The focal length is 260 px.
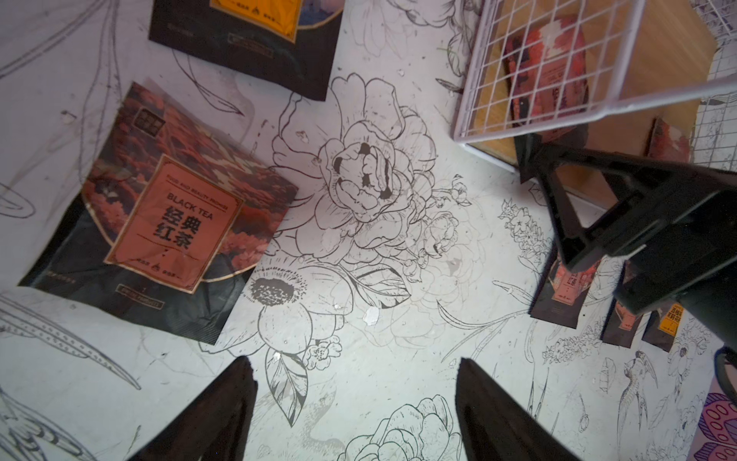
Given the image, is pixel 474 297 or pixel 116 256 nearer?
pixel 116 256

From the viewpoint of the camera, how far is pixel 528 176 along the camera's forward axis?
0.558 ft

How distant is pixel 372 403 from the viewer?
180 mm

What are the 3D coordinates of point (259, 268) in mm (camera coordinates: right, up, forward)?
(-52, -21, 139)

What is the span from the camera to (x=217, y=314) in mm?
133

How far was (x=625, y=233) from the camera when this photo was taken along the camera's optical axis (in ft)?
0.38

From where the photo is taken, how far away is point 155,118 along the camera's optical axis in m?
0.11

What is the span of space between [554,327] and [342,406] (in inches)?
8.56

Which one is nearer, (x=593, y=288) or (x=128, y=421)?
(x=128, y=421)

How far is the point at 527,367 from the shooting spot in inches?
9.54

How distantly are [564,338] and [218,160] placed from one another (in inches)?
13.22

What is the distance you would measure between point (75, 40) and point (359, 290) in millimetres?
167

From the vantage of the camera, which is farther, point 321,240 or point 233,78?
point 321,240

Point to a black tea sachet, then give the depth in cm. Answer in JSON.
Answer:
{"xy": [159, 223], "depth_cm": 11.5}

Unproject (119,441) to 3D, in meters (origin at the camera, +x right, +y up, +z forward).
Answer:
(-0.116, -0.099, 0.126)

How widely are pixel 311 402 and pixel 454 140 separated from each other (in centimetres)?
18.1

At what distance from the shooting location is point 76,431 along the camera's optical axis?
0.390 ft

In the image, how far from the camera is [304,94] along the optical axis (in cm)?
13.1
